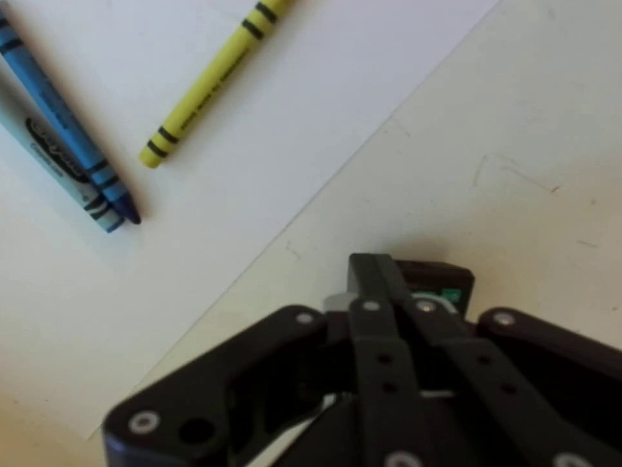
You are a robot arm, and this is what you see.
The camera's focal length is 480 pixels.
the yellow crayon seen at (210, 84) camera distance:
15.4cm
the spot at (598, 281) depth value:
20.3cm
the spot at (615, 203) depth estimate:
18.9cm
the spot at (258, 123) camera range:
16.7cm
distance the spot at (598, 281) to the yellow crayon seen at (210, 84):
17.3cm
